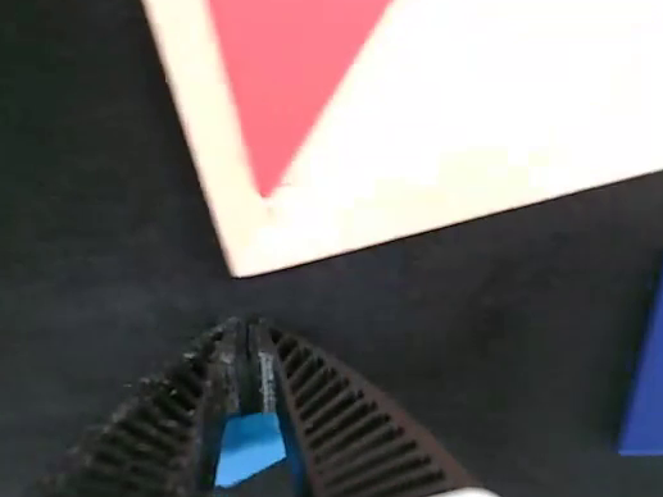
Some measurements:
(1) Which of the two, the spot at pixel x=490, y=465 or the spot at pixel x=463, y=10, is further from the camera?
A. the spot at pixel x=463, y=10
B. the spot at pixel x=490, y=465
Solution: B
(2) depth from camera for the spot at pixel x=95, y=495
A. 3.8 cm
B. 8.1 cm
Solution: B
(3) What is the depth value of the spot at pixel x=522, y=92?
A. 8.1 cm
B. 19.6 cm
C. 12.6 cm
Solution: C
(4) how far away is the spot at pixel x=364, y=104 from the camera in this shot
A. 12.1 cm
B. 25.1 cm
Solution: A
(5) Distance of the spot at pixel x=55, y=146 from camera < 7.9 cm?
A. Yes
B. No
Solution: B
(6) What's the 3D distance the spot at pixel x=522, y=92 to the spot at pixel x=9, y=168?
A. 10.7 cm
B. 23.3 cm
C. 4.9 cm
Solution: A
